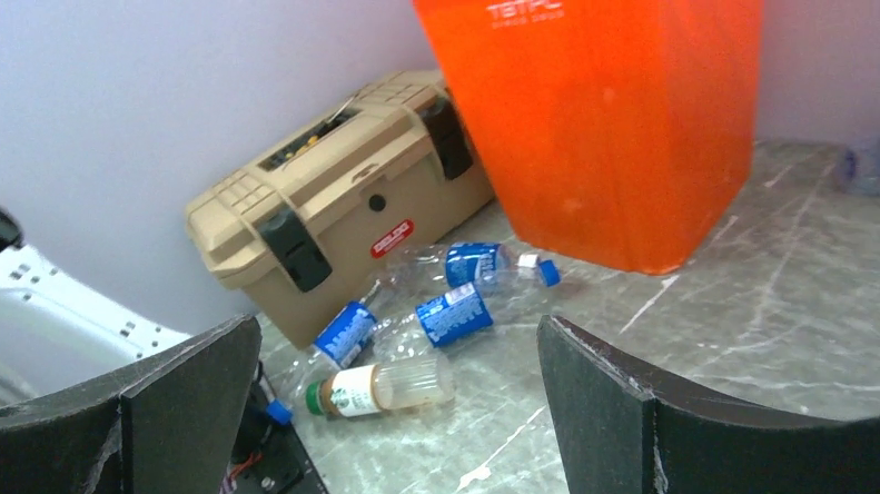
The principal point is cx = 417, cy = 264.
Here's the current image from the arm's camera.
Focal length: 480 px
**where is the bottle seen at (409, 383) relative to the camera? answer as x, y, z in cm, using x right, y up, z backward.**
(-0.7, -12.5, -51.1)

